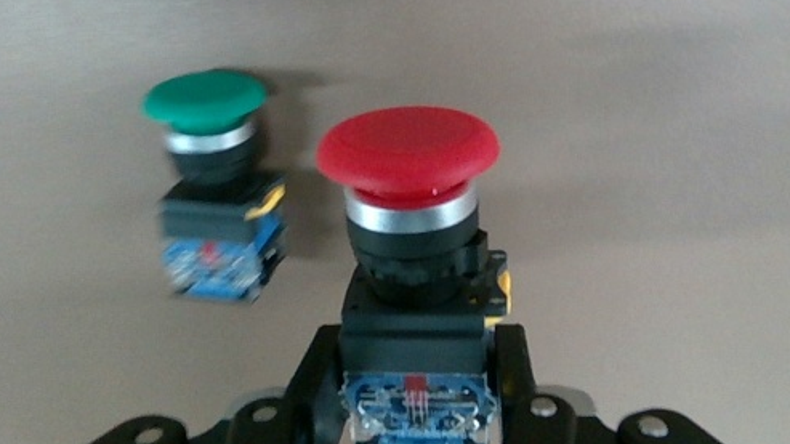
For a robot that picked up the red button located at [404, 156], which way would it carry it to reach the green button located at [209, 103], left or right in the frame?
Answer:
Left
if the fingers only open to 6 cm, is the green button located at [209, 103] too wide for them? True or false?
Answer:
False
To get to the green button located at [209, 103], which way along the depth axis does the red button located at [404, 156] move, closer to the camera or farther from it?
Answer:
Farther
